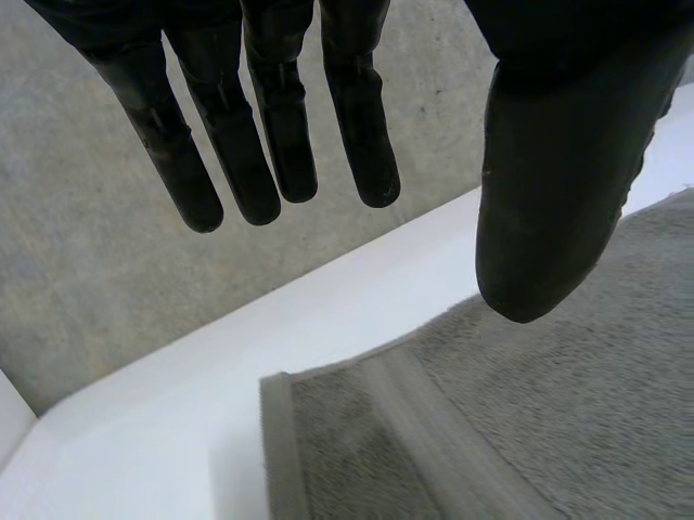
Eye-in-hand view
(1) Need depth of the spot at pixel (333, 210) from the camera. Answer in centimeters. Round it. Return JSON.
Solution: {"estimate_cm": 64}
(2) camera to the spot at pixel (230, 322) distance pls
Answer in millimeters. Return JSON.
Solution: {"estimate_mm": 573}
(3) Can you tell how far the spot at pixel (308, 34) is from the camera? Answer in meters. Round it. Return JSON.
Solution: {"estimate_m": 0.59}
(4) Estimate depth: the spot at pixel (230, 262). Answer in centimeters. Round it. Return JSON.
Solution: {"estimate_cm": 60}
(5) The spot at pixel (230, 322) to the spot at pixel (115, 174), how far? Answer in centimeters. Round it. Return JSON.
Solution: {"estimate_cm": 24}
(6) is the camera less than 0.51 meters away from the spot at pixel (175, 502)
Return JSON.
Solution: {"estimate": true}
